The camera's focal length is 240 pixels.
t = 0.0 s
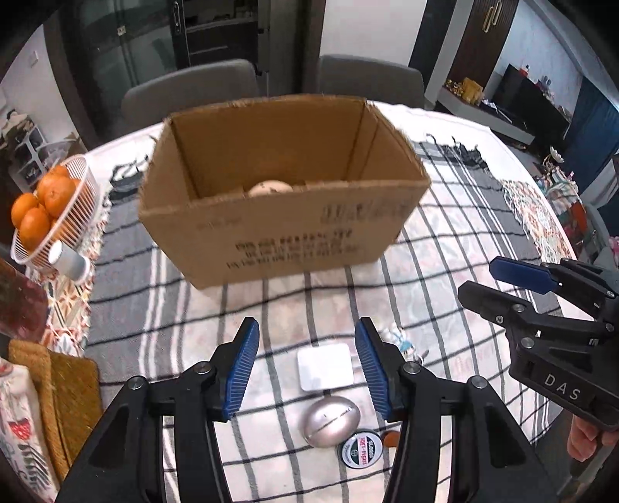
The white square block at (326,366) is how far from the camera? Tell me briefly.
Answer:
22.0 cm or so.
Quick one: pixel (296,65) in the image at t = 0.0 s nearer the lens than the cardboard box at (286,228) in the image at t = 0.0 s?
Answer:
no
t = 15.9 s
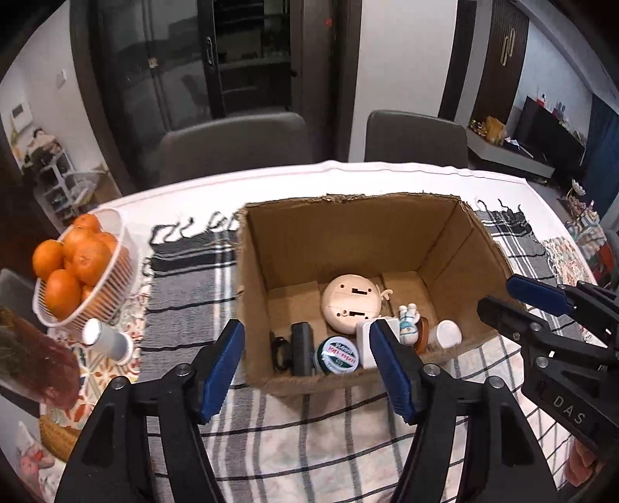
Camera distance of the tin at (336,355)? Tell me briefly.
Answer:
Roughly 23.4 cm.
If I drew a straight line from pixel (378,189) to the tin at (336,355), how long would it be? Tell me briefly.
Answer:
Approximately 35.9 cm.
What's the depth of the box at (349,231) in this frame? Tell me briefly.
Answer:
Depth: 24.1 cm.
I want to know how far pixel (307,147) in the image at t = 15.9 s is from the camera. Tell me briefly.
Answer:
It's 49.9 cm away.
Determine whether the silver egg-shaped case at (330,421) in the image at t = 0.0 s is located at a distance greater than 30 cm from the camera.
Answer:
no
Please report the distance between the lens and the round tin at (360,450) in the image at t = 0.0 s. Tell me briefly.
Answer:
Approximately 18.4 cm.
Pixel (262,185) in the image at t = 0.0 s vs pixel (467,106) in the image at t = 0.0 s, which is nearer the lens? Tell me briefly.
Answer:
Pixel (262,185) in the image at t = 0.0 s is closer to the camera.
